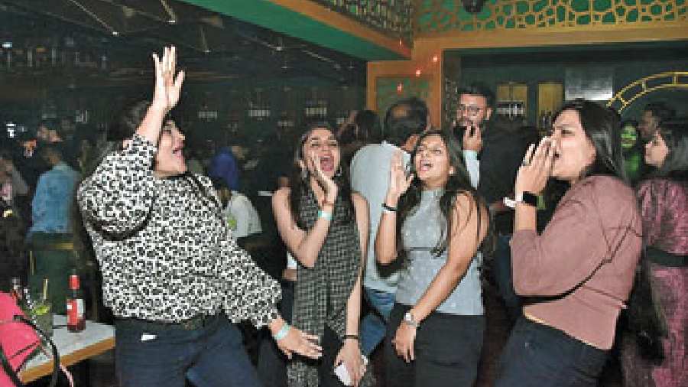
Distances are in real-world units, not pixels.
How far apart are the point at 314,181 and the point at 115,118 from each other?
1.06 meters

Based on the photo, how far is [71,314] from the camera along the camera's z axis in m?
2.67

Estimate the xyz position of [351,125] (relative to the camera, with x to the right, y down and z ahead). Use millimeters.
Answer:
(46, -437, 4070)

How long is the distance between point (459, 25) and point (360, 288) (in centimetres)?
548

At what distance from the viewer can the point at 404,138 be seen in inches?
130

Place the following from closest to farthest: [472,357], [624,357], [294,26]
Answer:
[472,357] < [624,357] < [294,26]

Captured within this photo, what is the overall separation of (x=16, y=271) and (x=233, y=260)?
66 centimetres

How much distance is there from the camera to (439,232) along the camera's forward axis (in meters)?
2.45

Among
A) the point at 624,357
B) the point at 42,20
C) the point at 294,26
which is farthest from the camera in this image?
the point at 42,20

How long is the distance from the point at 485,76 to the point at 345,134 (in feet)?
20.4

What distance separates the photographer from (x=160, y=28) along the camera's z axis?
4.90m

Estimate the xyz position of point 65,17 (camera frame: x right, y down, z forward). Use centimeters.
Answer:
(-199, -125, 455)

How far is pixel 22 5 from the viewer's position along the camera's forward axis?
15.6 ft

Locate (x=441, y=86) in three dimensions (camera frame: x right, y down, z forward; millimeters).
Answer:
(1172, -1292, 7664)

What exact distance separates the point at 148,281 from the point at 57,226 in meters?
3.37

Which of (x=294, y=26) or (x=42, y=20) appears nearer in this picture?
(x=294, y=26)

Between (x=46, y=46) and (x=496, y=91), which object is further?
(x=496, y=91)

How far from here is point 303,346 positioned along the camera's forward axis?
238 centimetres

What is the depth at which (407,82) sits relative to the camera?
7754mm

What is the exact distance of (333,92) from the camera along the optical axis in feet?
30.4

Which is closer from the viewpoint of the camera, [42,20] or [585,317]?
[585,317]

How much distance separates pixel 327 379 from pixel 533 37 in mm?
5667

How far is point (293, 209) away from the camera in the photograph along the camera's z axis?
2768 millimetres
